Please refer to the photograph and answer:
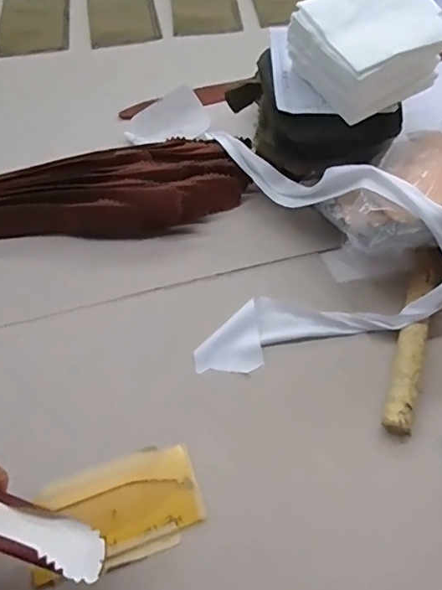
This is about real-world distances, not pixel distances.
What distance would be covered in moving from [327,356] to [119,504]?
232mm

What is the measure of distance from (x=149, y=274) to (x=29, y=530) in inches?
11.16

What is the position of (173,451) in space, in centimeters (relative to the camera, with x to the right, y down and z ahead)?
(-4.2, 13.8, 46.8)

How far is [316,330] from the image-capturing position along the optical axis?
0.53 meters

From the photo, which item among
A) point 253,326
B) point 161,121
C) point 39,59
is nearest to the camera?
point 253,326

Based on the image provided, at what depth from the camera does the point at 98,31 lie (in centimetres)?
83.0

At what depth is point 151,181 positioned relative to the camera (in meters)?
0.60

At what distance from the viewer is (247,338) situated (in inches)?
20.66

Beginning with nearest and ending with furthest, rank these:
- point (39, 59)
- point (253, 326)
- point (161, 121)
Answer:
1. point (253, 326)
2. point (161, 121)
3. point (39, 59)

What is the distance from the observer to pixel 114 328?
0.55 meters

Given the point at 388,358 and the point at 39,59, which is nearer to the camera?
the point at 388,358

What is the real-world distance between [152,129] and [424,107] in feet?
1.26

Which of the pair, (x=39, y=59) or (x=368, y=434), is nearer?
(x=368, y=434)

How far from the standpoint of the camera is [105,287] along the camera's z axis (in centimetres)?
57.4

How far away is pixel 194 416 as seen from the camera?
0.49m

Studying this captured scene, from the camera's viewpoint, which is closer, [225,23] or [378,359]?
[378,359]

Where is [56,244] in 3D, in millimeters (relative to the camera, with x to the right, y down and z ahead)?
(-190, -59, 608)

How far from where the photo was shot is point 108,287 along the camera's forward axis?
0.57 m

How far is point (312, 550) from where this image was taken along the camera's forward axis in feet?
1.38

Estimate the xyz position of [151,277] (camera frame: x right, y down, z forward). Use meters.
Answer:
(-0.076, -0.020, 0.578)

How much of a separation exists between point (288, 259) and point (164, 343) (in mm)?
169

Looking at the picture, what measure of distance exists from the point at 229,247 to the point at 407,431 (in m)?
0.27

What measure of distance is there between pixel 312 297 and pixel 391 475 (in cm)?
19.5
